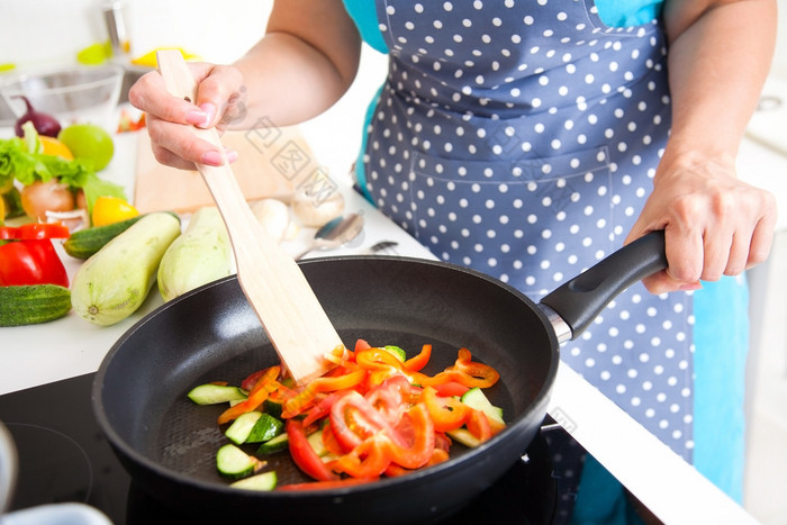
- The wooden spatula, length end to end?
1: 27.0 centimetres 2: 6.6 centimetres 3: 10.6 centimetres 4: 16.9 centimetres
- 1
